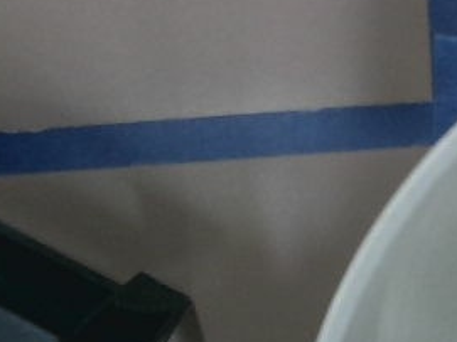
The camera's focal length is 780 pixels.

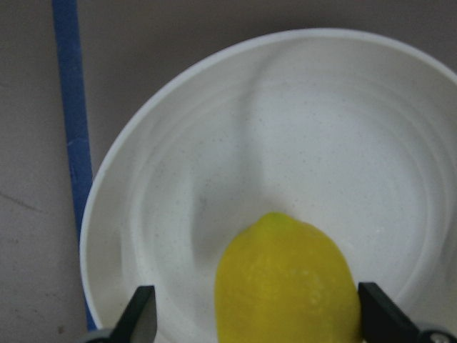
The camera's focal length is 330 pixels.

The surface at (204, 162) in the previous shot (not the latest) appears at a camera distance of 0.180 m.
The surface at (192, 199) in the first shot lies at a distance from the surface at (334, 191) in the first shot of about 0.032 m.
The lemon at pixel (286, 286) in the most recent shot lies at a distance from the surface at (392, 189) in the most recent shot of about 0.082 m.
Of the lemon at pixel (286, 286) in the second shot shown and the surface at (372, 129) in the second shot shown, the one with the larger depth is the surface at (372, 129) in the second shot shown.
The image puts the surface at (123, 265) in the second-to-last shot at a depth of 0.186 m.
